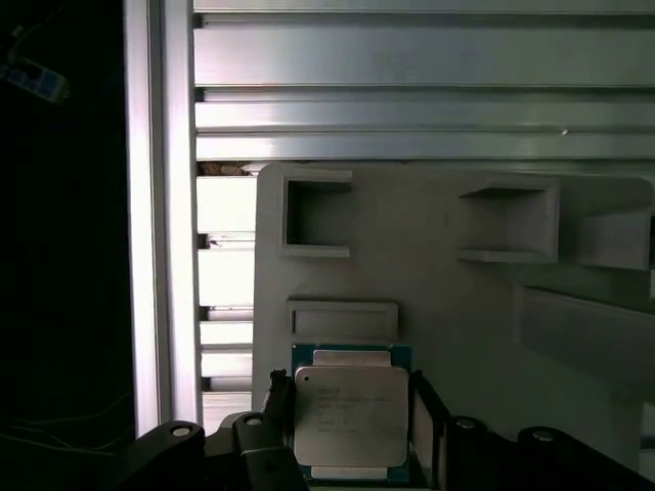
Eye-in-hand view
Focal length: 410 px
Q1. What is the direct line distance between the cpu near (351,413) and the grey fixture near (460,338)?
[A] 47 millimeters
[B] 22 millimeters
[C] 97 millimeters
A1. [C] 97 millimeters

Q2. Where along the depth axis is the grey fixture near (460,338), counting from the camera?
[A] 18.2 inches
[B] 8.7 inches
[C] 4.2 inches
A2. [B] 8.7 inches

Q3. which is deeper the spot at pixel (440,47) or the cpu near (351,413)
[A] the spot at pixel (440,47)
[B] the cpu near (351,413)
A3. [A] the spot at pixel (440,47)

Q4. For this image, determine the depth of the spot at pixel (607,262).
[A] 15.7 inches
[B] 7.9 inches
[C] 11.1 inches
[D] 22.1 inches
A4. [B] 7.9 inches

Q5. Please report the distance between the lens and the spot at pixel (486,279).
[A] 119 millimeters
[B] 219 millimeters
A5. [B] 219 millimeters

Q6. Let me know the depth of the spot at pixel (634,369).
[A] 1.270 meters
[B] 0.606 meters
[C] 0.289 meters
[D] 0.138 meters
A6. [D] 0.138 meters

